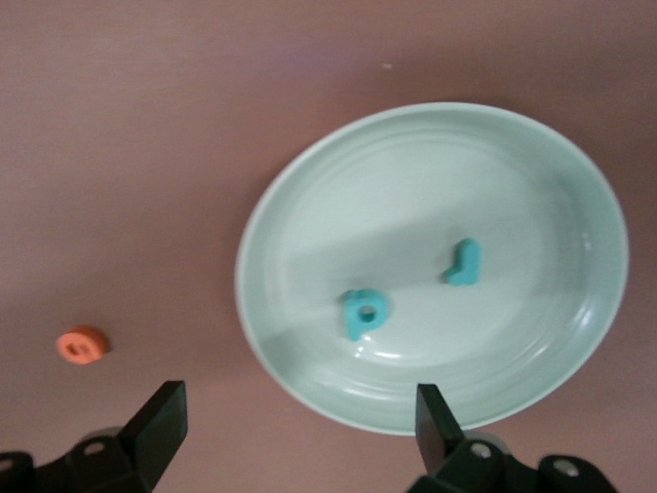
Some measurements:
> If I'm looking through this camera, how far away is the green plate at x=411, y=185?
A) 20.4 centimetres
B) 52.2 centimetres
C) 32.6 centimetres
A
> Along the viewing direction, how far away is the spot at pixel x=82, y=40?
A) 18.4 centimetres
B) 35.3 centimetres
A
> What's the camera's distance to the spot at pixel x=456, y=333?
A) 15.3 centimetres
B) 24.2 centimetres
B
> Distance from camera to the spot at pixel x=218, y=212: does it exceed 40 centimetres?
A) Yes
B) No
B
